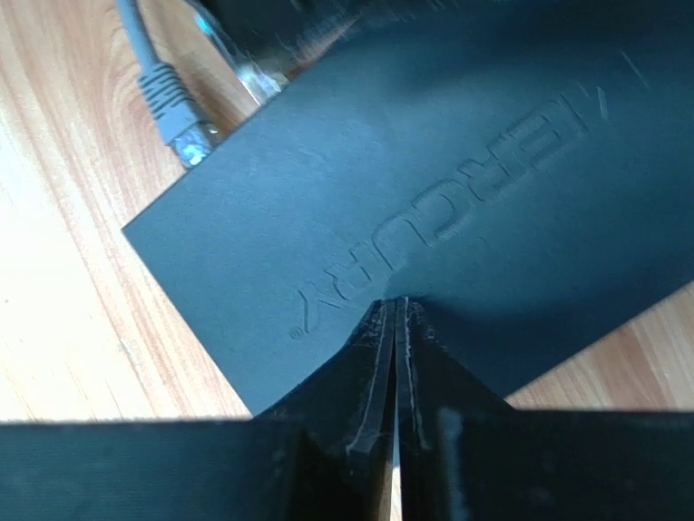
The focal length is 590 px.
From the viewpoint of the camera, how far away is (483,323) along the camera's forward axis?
0.149 meters

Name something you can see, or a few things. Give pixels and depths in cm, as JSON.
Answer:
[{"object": "switch", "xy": [640, 157], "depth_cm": 13.2}]

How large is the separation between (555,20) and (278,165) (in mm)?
78

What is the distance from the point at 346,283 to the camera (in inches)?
6.21

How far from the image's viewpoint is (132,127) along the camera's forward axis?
19.5cm

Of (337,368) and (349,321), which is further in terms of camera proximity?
(349,321)

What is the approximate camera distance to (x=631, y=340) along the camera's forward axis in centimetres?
16.0

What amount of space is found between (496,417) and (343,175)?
12.4 cm

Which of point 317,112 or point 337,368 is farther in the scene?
point 317,112

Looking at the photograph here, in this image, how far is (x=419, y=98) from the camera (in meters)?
0.146

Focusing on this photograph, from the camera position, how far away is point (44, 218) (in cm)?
21.0

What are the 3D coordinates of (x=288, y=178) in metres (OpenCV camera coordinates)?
(-0.015, -0.022, 0.158)

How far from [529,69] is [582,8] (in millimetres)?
18

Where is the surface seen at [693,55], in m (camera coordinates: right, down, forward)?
(0.079, -0.047, 0.126)

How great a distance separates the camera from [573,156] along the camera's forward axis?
0.449 ft

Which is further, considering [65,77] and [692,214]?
[65,77]

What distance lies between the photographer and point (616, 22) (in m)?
0.130

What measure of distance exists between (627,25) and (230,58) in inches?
4.39
